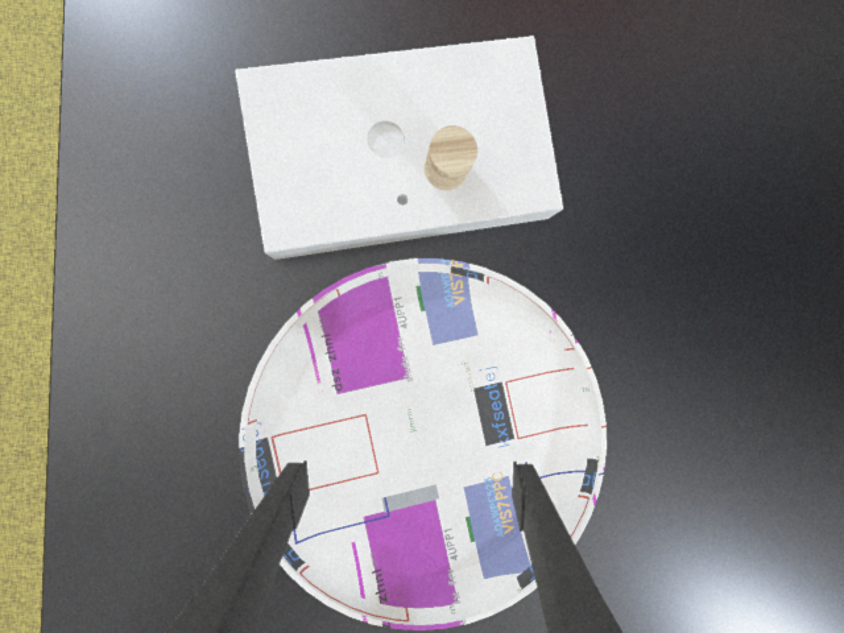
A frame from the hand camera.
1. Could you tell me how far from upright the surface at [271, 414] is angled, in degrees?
63°.
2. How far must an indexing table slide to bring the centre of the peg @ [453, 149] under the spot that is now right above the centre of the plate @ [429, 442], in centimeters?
12 cm.
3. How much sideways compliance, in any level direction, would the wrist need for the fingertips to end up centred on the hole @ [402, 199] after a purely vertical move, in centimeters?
11 cm.
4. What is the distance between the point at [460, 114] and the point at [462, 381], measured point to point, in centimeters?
12 cm.
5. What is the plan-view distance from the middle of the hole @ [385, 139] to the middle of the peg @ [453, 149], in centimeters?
3 cm.
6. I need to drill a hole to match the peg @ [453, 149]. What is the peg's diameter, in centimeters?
2 cm.
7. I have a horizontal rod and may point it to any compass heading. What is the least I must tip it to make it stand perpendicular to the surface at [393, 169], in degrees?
90°.
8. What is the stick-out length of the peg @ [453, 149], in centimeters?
2 cm.
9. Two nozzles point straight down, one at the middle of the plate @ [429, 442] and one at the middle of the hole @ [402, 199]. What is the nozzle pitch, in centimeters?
11 cm.
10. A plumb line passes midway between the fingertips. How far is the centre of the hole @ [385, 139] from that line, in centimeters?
14 cm.
